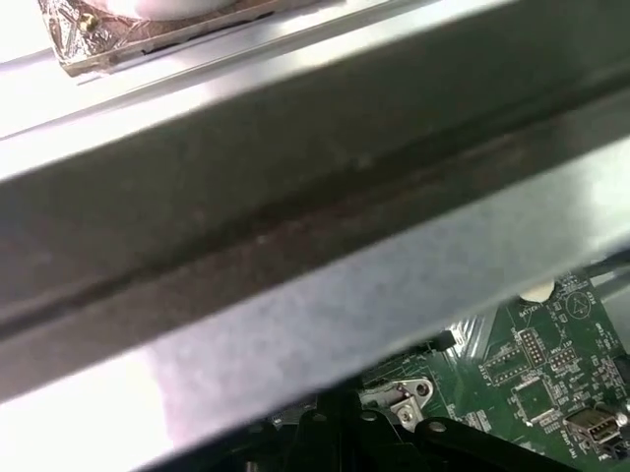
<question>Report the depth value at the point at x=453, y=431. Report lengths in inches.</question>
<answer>3.6</answer>
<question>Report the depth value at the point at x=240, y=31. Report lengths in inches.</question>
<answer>8.5</answer>
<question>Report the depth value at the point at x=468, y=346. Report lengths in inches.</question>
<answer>6.9</answer>
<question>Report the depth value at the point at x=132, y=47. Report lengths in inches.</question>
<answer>8.0</answer>
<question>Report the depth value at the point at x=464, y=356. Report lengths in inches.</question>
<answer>6.9</answer>
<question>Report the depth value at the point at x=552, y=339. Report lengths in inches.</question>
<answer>7.1</answer>
